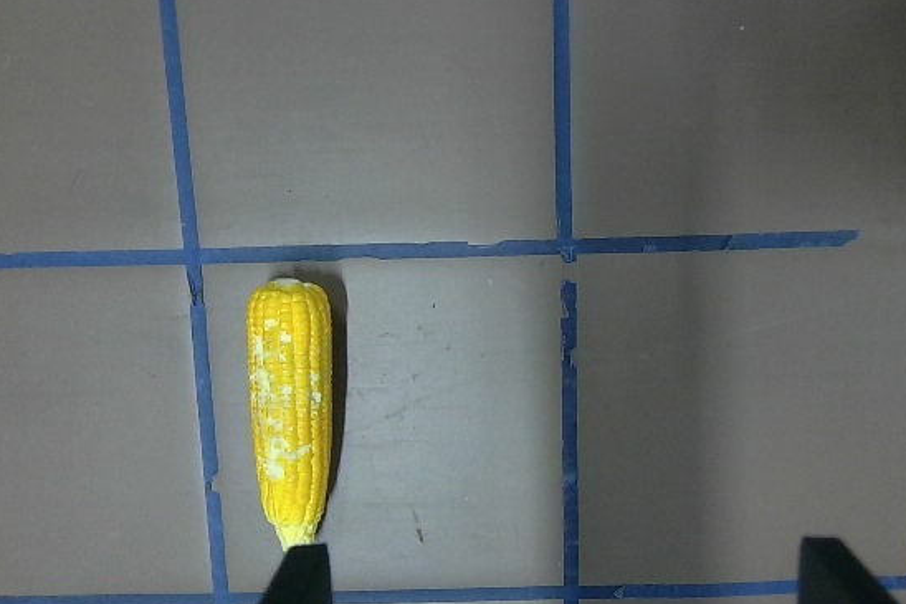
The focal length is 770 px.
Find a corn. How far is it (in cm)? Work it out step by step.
Position in the image: (290, 330)
Edge pixels: (252, 415), (330, 412)
Size in the image = sqrt((330 - 252)^2 + (415 - 412)^2) = 78 px
True size: about 4.1 cm
Depth = focal length * true size / size in the image = 770 * 4.1 / 78 = 40.5 cm
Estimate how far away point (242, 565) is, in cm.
47.7
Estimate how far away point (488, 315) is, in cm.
45.2
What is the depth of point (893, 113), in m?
0.434
